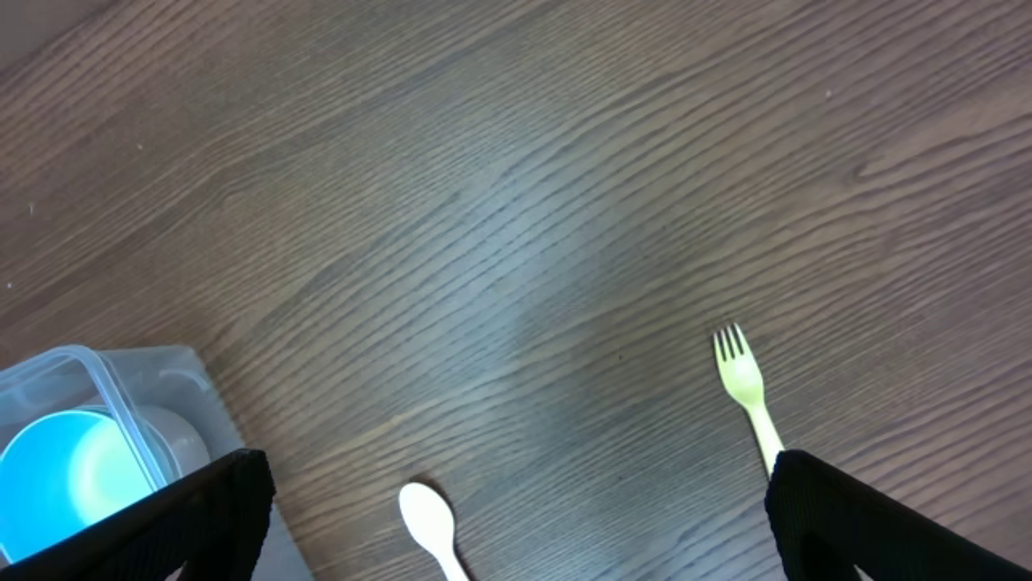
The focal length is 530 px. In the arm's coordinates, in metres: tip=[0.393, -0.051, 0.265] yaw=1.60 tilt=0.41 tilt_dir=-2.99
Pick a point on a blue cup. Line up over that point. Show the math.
Blue cup: at (73, 478)
Where the gripper would land: (533, 331)
Gap right in the image ≈ -0.327 m
Gap up in the image ≈ -0.108 m
Image right, in the arm's axes = (cos(yaw), sin(yaw)) = (cos(1.60), sin(1.60)) = (-0.029, 1.000)
Image up, in the arm's axes = (-sin(yaw), cos(yaw)) = (-1.000, -0.029)
Move = gap right × image right + gap up × image up = -0.327 × (-0.029, 1.000) + (-0.108) × (-1.000, -0.029) = (0.117, -0.324) m
New position = tip + move = (0.393, -0.051) + (0.117, -0.324) = (0.510, -0.375) m
Length of the move = √(0.117² + (-0.324)²) = 0.344 m
Already lined up (within 0.02 m)? 0.344 ≥ 0.02, so no
